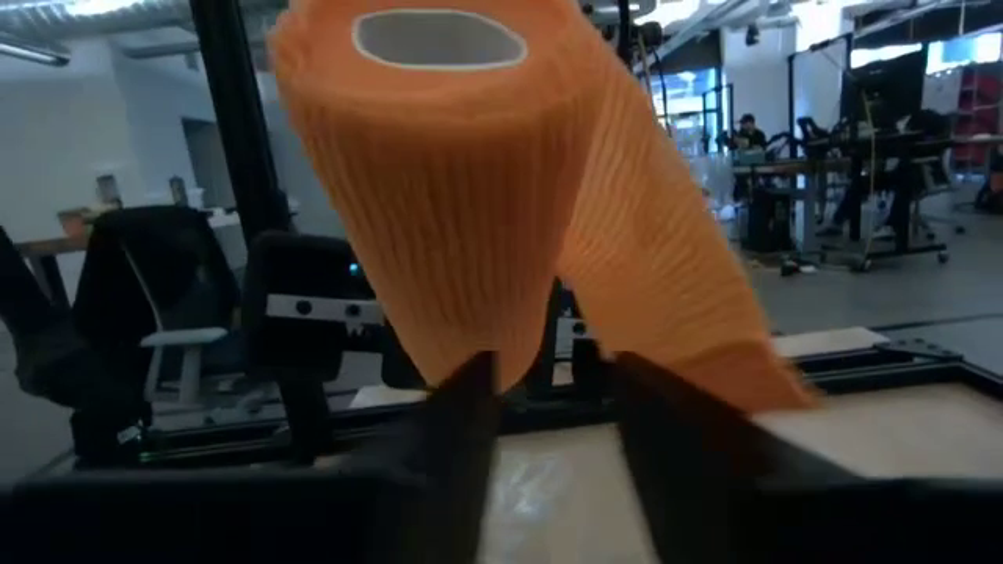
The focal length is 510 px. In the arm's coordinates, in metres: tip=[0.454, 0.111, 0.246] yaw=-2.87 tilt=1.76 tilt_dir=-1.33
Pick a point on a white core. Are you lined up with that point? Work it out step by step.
White core: pixel (439, 38)
Spot straight below the gripper: (555, 370)
Gap right in the picture ~ -0.012 m
Gap up in the picture ~ -0.022 m (as if seen from straight overhead; perspective puts the point's pixel above the landing spot)
Picture right, in the arm's axes = (cos(yaw), sin(yaw)) = (cos(-2.87), sin(-2.87)) = (-0.963, -0.268)
Picture up, in the arm's axes = (-sin(yaw), cos(yaw)) = (0.268, -0.963)
Move = gap right * picture right + gap up * picture up = -0.012 * (-0.963, -0.268) + (-0.022) * (0.268, -0.963) = (0.006, 0.024) m
Target = tip + move = (0.454, 0.111) + (0.006, 0.024) = (0.460, 0.135) m
Distance to move = sqrt(0.006**2 + 0.024**2) = 0.025 m
Lined up (within 0.02 m)? 0.025 >= 0.02, so no
